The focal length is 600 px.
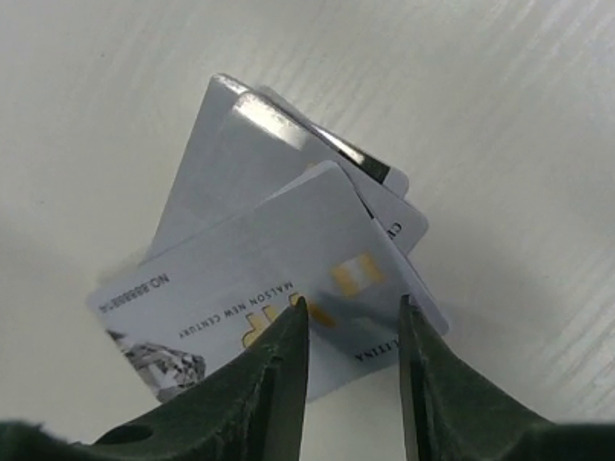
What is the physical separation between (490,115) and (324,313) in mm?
65

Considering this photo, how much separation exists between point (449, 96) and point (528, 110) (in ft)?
0.057

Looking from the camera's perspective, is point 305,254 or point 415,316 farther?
point 305,254

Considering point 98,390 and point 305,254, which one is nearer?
point 305,254

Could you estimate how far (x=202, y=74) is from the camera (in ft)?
0.485

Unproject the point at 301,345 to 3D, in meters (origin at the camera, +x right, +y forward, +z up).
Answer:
(-0.001, 0.130, -0.025)

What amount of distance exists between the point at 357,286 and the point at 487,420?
0.076m

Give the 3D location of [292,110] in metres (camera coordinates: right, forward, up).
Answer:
(-0.003, 0.143, 0.028)

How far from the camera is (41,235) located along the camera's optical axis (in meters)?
0.180

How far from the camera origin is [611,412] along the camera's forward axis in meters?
0.141

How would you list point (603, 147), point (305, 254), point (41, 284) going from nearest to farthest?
1. point (603, 147)
2. point (305, 254)
3. point (41, 284)

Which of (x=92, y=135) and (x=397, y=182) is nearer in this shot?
(x=397, y=182)

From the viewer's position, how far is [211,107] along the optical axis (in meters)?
0.150

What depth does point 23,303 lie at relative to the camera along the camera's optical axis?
0.626 ft

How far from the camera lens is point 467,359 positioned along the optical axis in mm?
149

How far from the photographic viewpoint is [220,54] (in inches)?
5.70

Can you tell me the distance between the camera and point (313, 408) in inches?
6.69

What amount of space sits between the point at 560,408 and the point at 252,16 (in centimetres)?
12.1

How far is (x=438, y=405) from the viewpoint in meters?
0.083

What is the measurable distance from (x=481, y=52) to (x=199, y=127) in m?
0.070

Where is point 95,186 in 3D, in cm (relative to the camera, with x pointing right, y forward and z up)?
(-5.7, 16.9, 1.2)

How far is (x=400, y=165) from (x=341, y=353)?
0.054 metres

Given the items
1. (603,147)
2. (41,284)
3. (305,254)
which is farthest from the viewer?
(41,284)
